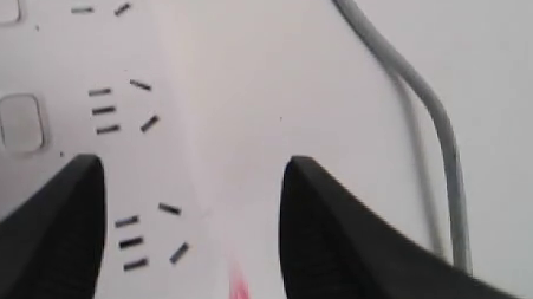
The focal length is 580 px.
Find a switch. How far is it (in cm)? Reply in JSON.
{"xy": [18, 109], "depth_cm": 17.7}
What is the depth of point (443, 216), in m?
0.267
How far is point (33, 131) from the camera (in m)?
0.176
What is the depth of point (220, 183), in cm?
22.8
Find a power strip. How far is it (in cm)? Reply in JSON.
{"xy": [58, 70], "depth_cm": 18.6}
